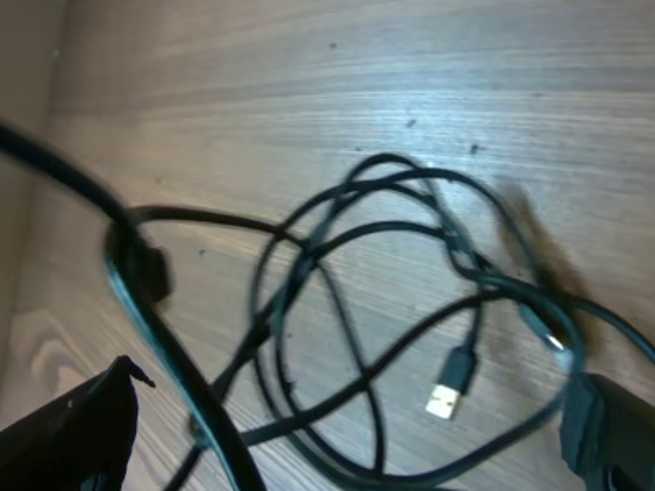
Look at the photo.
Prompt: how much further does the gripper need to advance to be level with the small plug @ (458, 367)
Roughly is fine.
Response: 7 inches.

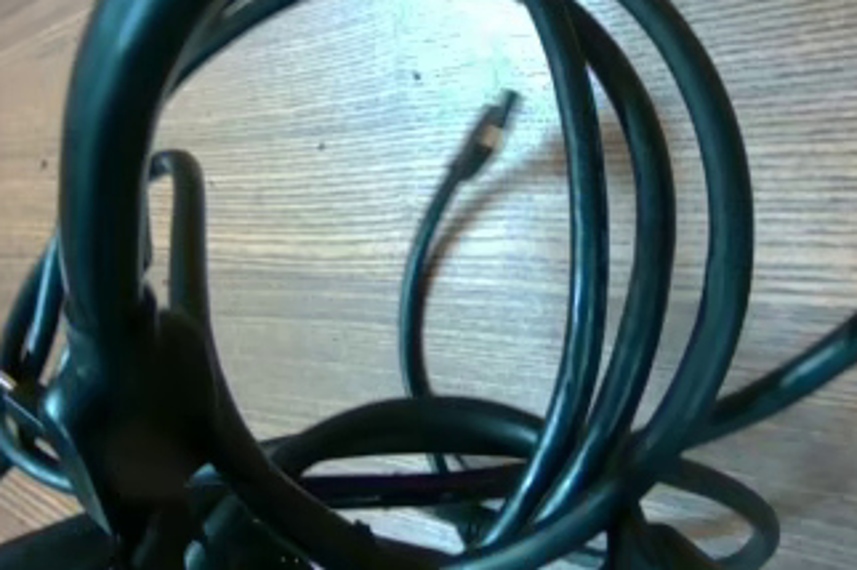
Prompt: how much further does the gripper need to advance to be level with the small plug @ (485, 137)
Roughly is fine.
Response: 7 inches.

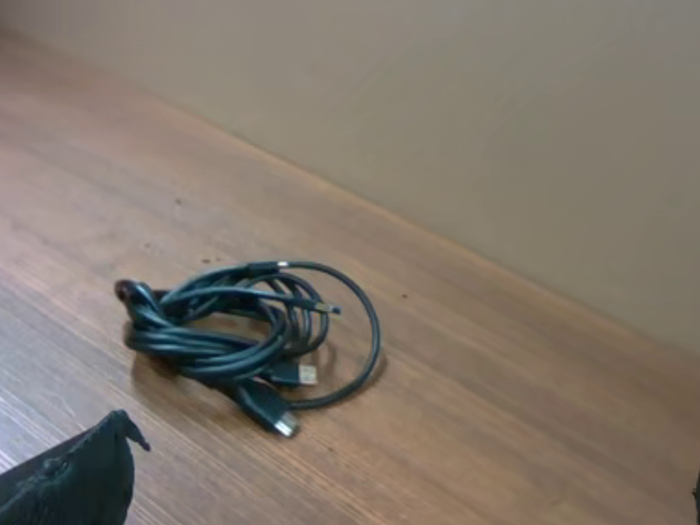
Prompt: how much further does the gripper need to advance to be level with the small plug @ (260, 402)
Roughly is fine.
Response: 8 inches.

